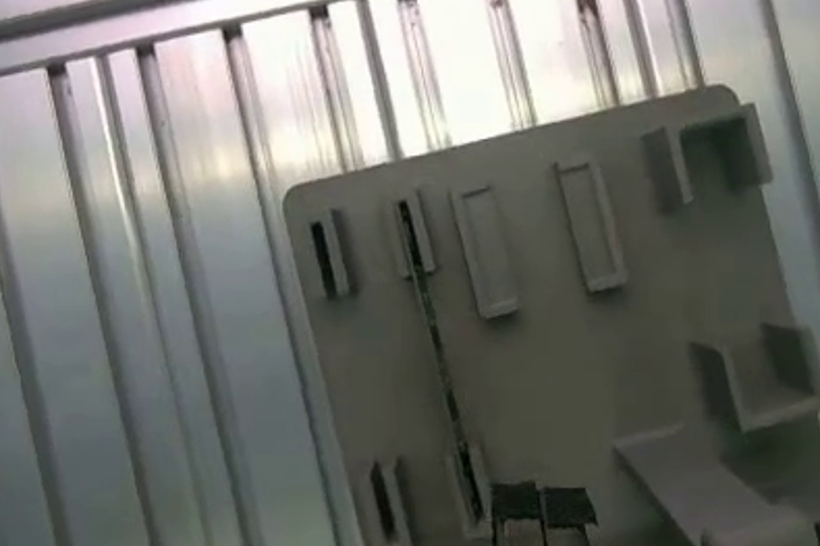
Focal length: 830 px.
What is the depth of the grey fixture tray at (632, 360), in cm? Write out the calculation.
Physical span ≈ 19.8 cm
Edge pixels: (342, 442), (802, 330)
Span in pixels = √((802 - 342)² + (442 - 330)²) = 473 px
Distance = focal length × physical span / span in pixels = 830 × 19.8 / 473 = 34.7 cm
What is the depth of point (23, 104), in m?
0.364
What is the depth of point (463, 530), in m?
0.337
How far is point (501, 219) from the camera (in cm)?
35.7
